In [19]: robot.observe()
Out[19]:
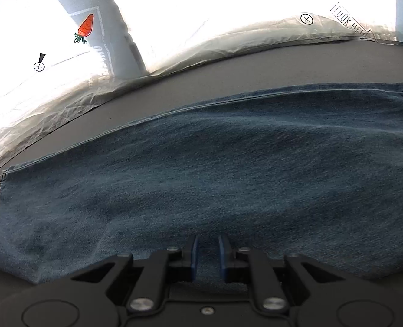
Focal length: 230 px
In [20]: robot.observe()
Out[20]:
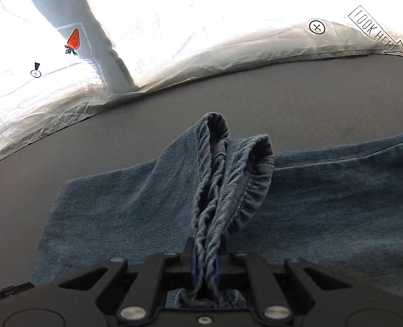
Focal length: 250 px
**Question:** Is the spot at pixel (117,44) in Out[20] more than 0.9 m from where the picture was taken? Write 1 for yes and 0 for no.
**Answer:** 0

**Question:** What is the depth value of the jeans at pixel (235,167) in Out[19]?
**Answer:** 0.198 m from the camera.

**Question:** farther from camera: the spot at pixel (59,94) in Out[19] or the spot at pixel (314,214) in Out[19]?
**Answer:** The farther one is the spot at pixel (59,94) in Out[19].

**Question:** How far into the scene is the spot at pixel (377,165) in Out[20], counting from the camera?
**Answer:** Depth: 0.191 m.

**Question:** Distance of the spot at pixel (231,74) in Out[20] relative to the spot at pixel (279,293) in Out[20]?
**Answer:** About 0.387 m apart.

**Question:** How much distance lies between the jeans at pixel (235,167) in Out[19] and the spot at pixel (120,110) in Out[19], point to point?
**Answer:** That's roughly 0.262 m.

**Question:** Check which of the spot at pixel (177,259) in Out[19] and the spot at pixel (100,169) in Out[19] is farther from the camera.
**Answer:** The more distant is the spot at pixel (100,169) in Out[19].

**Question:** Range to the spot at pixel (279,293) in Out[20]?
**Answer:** The depth is 0.062 m.

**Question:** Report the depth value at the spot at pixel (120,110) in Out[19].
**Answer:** It's about 0.369 m away.

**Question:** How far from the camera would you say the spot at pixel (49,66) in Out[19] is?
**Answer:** 0.363 m or so.

